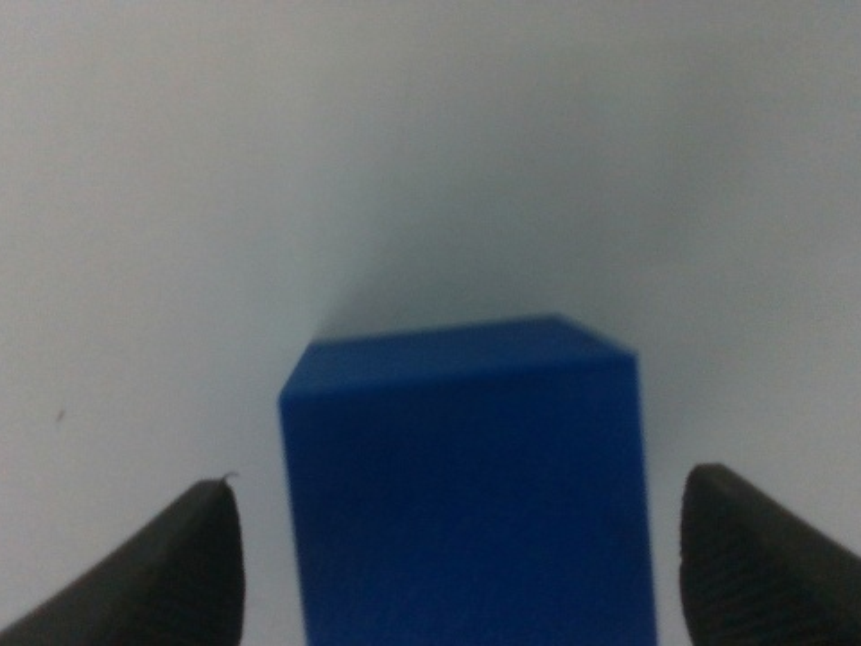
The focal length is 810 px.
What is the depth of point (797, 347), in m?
0.170
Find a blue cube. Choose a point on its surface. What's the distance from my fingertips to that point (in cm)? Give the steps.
Where the fingertips would meet: pixel (464, 535), depth ≈ 11.9 cm
Blue cube: pixel (463, 427), depth ≈ 12.0 cm
Forward = object depth - fingertip depth = 12.0 - 11.9 = 0.1 cm
Right of the fingertips ≈ 0.0 cm
Down from the fingertips ≈ -1.6 cm
Distance = √(forward² + right² + down²) = √(0.1² + 0.0² + (-1.6)²) = 1.6 cm
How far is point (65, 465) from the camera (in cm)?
16.0
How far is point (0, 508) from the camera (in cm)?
16.0
